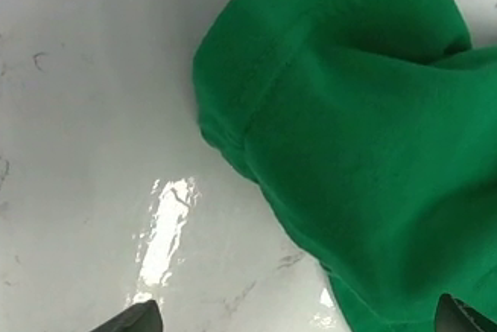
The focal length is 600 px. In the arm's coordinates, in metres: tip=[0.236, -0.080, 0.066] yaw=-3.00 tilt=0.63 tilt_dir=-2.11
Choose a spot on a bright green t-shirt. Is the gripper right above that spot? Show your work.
Bright green t-shirt: at (446, 150)
Spot straight below the gripper: (223, 235)
Offset right in the image ≈ 0.060 m
Offset up in the image ≈ 0.031 m
Image right, in the arm's axes = (cos(yaw), sin(yaw)) = (cos(-3.00), sin(-3.00)) = (-0.990, -0.141)
Image up, in the arm's axes = (-sin(yaw), cos(yaw)) = (0.141, -0.990)
Move = offset right × image right + offset up × image up = 0.060 × (-0.990, -0.141) + 0.031 × (0.141, -0.990) = (-0.055, -0.039) m
New position = tip + move = (0.236, -0.080) + (-0.055, -0.039) = (0.181, -0.119) m
Length of the move = √((-0.055)² + (-0.039)²) = 0.067 m
Lined up (within 0.02 m)? 0.067 ≥ 0.02, so no
